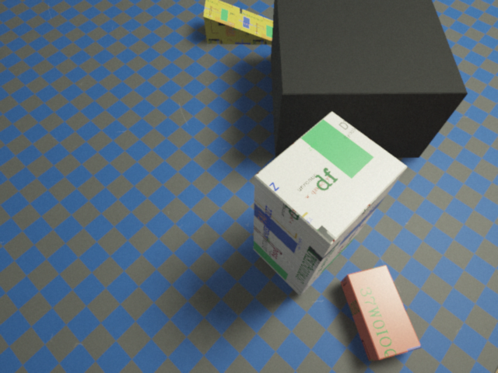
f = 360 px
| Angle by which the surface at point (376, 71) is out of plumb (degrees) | 90 |
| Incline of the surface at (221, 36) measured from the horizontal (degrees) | 90 |
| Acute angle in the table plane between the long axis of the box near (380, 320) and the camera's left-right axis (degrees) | 76 |
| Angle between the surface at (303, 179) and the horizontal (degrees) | 0 |
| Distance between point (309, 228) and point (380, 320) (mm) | 134 |
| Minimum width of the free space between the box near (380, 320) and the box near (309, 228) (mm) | 17 |
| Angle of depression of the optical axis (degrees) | 62 |
